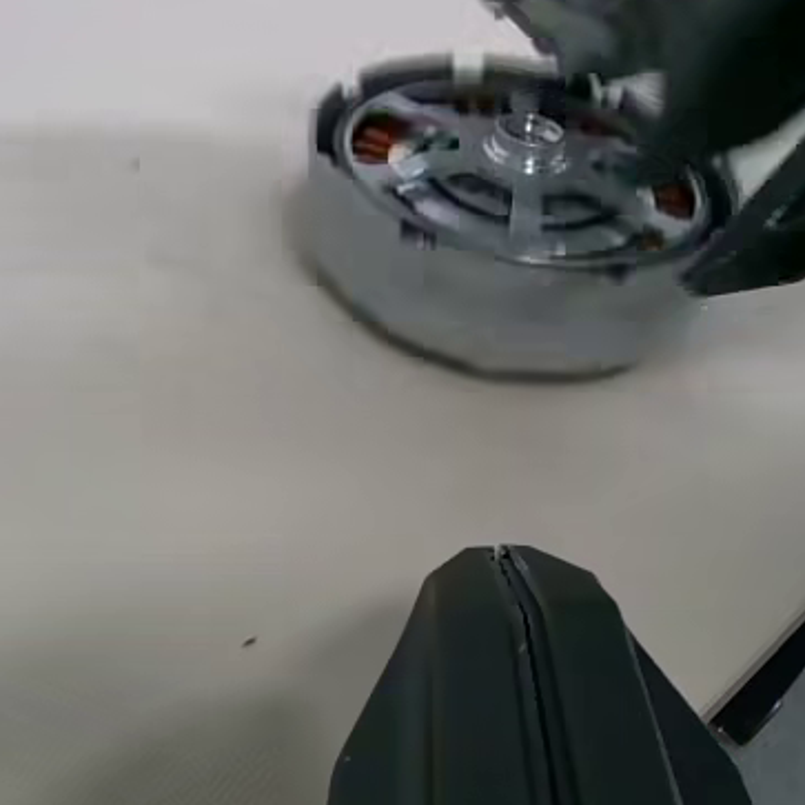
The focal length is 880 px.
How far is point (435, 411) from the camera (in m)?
0.175
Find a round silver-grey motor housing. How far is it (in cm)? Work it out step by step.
Position in the image: (475, 220)
Edge pixels: (311, 160), (675, 272)
Size in pixels = √((675 - 311)² + (272 - 160)²) = 381 px
Physical size ≈ 8.0 cm
Depth = focal length × physical size / size in pixels = 880 × 8.0 / 381 = 18.5 cm
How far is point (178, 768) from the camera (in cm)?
11.0
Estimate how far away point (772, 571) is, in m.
0.155
